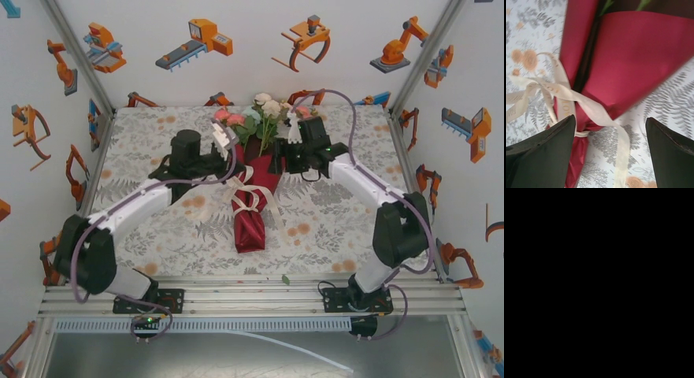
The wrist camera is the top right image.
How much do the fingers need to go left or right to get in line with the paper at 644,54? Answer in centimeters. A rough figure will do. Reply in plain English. Seen from the wrist camera, the paper at 644,54 is offset from the fingertips by 4 cm right.
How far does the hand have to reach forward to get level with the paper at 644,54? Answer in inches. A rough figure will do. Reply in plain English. The paper at 644,54 lies ahead of the gripper tips, along the gripper axis, by 4 in.
